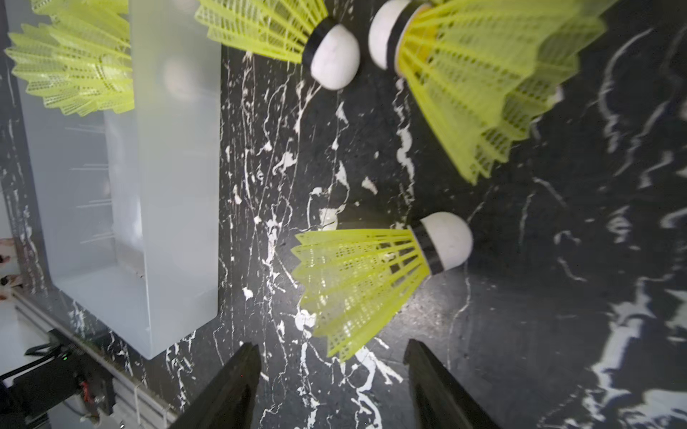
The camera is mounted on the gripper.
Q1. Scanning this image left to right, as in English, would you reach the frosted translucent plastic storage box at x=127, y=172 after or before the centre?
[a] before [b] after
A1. [a]

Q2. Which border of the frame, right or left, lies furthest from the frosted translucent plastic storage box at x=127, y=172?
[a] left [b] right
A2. [b]

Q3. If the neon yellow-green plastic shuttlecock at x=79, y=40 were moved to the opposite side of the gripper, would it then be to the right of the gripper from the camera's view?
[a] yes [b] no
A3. [a]

